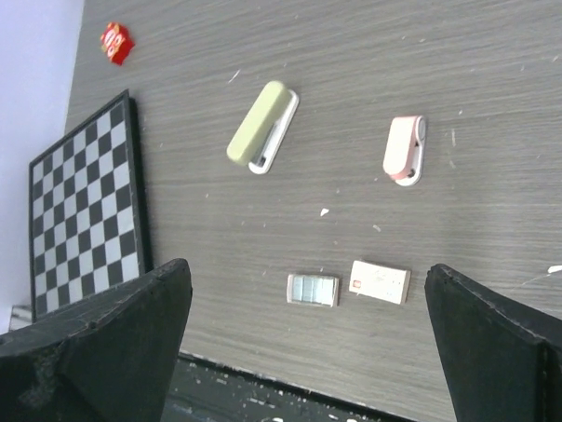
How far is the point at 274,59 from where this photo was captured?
20.24 inches

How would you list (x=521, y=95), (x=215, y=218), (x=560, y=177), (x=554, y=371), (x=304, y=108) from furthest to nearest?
(x=215, y=218), (x=304, y=108), (x=521, y=95), (x=560, y=177), (x=554, y=371)

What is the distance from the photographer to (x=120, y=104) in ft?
2.172

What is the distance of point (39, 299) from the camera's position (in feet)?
2.402

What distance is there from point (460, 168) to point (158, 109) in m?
0.463

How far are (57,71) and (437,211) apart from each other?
0.819m

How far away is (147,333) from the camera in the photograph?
0.112 metres

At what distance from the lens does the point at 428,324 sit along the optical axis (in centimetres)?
36.1

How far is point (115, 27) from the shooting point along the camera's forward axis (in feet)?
2.324

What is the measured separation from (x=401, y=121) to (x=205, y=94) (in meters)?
0.313

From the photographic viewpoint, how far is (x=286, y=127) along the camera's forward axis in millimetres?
482

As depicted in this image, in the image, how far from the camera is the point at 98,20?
0.780 metres

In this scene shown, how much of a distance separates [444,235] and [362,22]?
10.00 inches

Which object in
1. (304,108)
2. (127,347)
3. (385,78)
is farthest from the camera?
(304,108)

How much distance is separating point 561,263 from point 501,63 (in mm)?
185

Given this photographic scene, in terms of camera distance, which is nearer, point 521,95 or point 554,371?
point 554,371

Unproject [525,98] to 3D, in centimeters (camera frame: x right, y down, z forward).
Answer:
(21.5, -10.0, 33.7)

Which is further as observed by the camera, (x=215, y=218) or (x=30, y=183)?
(x=30, y=183)

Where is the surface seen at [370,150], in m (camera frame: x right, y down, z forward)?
(0.095, -0.064, 0.419)

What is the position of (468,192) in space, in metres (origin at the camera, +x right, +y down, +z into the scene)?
(0.172, -0.017, 0.356)

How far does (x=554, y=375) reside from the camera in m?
0.065

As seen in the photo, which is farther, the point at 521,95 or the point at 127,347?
the point at 521,95
